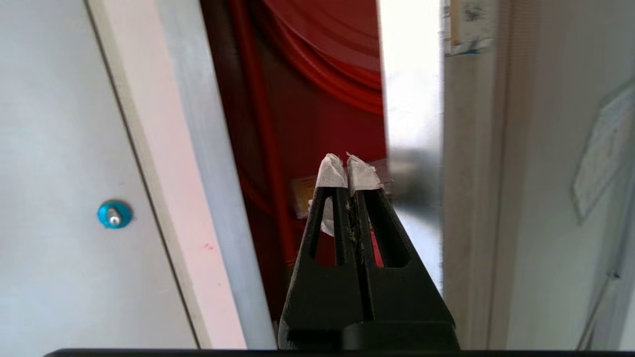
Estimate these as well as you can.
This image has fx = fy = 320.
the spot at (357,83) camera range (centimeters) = 43.8
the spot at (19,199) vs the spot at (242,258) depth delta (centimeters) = 11.9
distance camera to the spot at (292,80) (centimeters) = 48.1
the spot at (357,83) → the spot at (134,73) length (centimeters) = 31.6
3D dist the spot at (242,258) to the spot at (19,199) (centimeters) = 39.0
